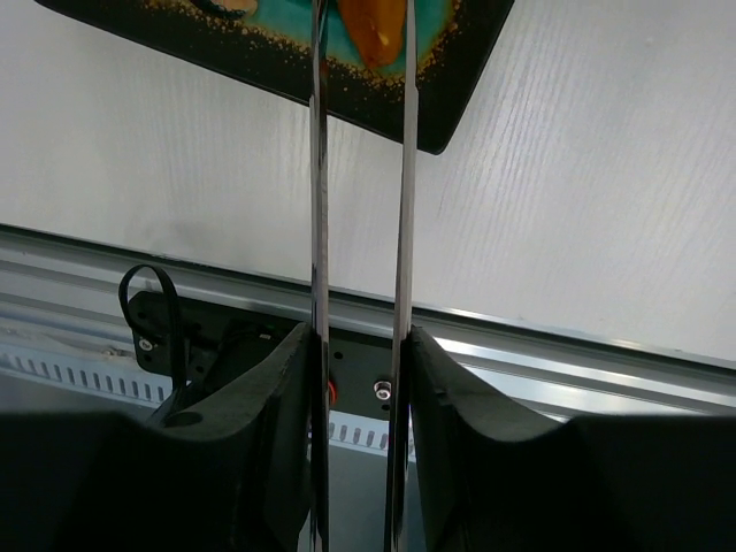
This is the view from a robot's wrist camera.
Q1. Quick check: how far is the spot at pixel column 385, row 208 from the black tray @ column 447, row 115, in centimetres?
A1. 6.6 centimeters

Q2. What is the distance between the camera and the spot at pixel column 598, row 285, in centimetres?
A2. 26.8 centimeters

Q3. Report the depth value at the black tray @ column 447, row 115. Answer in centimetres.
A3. 21.1 centimeters

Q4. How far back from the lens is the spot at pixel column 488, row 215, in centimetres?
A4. 25.4 centimeters

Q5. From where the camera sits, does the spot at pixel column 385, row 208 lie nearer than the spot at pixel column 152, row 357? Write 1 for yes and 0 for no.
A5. 1

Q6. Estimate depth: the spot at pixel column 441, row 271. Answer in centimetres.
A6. 27.6 centimeters

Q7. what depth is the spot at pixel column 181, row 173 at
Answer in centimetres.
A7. 26.3 centimeters

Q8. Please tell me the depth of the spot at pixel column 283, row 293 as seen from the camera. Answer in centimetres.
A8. 30.1 centimeters

